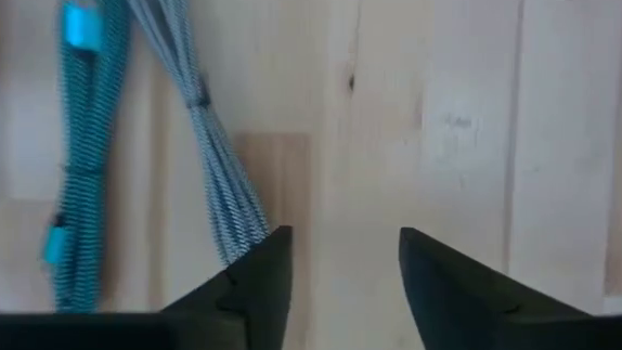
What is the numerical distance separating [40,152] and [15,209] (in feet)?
0.116

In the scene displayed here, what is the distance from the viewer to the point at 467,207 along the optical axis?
0.540ft

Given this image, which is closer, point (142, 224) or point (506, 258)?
point (506, 258)

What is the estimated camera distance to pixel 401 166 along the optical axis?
16.7 centimetres

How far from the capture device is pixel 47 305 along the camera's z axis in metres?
0.193

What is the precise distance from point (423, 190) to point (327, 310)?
0.246 feet

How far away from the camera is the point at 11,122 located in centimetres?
19.0

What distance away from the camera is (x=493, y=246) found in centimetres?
16.4

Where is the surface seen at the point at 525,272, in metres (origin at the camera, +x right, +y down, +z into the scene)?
(0.100, 0.045, 0.163)

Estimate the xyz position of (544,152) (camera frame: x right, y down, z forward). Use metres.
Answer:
(0.106, -0.010, 0.160)

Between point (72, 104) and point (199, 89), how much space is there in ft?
0.216

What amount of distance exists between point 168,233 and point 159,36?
9.8cm

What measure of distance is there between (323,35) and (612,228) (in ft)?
0.522

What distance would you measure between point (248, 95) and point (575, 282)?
177 millimetres

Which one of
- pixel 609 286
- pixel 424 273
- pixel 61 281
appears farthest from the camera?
pixel 61 281

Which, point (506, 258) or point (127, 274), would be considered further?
point (127, 274)

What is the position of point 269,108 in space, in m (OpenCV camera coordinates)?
(-0.020, -0.032, 0.173)

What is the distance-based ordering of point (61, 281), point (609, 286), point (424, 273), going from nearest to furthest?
point (424, 273) < point (609, 286) < point (61, 281)

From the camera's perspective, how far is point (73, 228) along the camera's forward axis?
0.587 ft

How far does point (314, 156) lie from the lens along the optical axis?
172mm

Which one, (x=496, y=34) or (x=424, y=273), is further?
(x=496, y=34)

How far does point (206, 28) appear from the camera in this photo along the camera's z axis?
0.175 metres

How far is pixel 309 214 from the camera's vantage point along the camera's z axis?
0.569 ft
